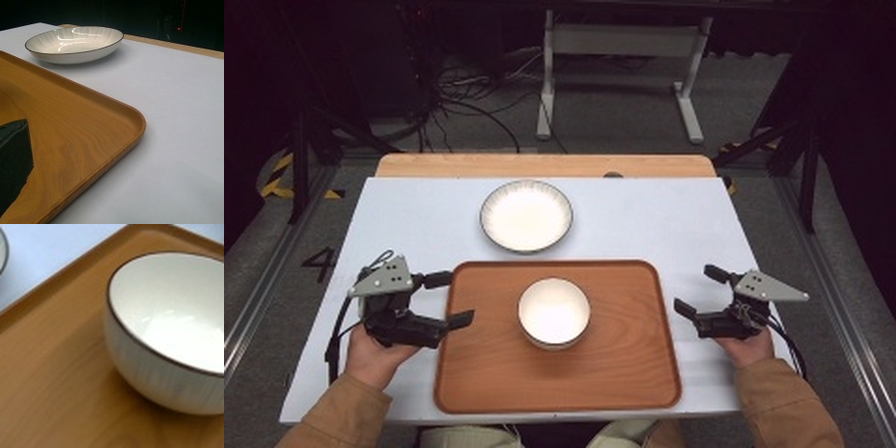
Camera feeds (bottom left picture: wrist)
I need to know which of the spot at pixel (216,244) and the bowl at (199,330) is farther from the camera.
The spot at pixel (216,244)
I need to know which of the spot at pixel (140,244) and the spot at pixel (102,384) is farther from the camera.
The spot at pixel (140,244)
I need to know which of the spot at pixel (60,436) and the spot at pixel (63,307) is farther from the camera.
The spot at pixel (63,307)
